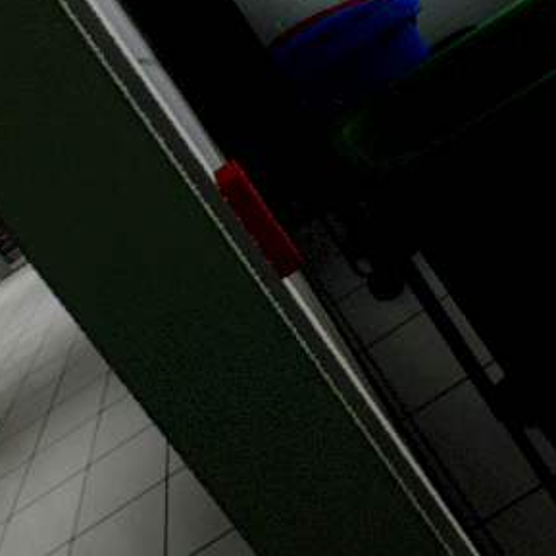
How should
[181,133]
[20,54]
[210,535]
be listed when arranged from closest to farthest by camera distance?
1. [20,54]
2. [181,133]
3. [210,535]

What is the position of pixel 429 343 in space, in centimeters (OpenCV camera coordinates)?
(56, 22, 251)

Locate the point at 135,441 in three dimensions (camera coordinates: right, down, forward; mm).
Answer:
(-729, 792, 3196)

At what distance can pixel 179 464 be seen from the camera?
2.80 m

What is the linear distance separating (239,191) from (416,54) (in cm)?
206

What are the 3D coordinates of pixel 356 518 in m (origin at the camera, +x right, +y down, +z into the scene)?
(0.09, 0.29, 0.86)

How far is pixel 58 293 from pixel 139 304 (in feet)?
0.31

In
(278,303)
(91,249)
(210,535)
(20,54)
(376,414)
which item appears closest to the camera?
(20,54)

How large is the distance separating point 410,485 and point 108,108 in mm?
645

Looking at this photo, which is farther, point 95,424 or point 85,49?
point 95,424

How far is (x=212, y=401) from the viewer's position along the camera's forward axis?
30.6 inches

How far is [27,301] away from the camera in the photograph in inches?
316

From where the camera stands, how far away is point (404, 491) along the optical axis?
0.86 meters

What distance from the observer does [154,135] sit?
2.18 feet

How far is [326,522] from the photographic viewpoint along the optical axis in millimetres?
857

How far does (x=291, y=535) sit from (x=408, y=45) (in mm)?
2156

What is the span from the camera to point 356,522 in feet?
2.83

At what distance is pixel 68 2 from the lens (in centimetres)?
64

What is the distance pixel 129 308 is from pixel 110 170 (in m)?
0.17

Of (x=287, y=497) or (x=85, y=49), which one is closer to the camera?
(x=85, y=49)

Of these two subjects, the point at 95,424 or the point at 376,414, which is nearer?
the point at 376,414

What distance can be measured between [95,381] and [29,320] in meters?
3.23

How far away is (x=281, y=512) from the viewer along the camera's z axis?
2.77ft
